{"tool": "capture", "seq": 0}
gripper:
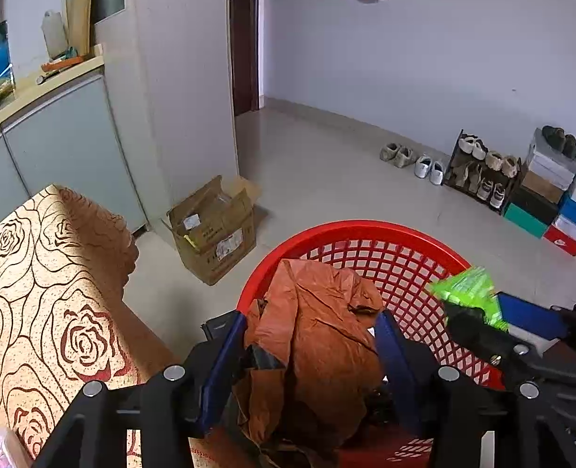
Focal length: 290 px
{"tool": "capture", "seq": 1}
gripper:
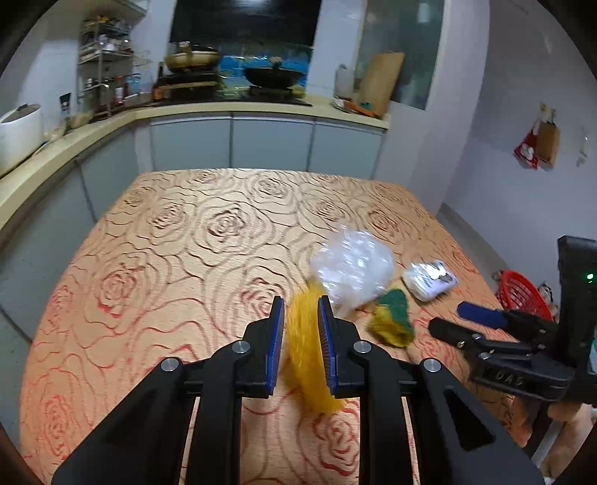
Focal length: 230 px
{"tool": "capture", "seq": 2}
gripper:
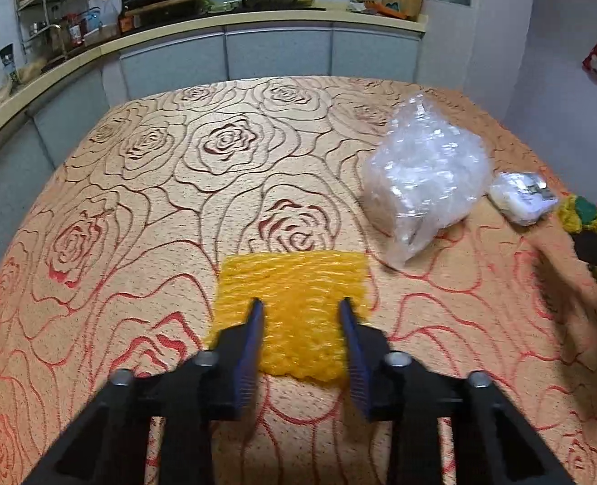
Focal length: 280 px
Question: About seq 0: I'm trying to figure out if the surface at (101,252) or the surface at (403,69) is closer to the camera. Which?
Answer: The surface at (101,252).

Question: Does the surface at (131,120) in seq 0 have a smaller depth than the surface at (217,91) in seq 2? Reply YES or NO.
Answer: NO.

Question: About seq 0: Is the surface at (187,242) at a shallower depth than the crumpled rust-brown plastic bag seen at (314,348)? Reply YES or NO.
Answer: NO.

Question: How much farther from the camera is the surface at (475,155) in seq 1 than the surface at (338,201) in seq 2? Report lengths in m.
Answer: 1.425 m.

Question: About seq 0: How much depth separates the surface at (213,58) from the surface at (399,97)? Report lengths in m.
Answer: 0.816 m.

